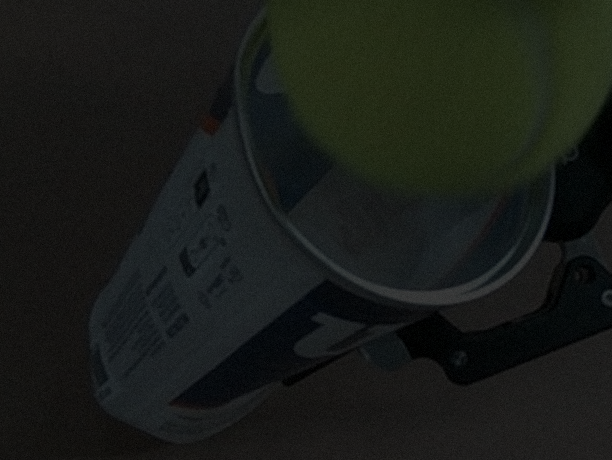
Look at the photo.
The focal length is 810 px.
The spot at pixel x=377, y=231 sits 16.9 cm from the camera.
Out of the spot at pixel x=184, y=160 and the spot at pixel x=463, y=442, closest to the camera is the spot at pixel x=184, y=160.
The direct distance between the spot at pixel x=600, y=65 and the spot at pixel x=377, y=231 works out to 5.7 cm.
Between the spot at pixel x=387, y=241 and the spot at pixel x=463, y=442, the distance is 23.7 cm.
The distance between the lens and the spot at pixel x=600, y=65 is 13.6 cm.
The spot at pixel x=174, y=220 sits 18.1 cm from the camera.
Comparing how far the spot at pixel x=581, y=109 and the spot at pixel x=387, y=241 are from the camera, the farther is the spot at pixel x=387, y=241.
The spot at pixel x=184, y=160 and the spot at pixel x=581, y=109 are 8.4 cm apart.
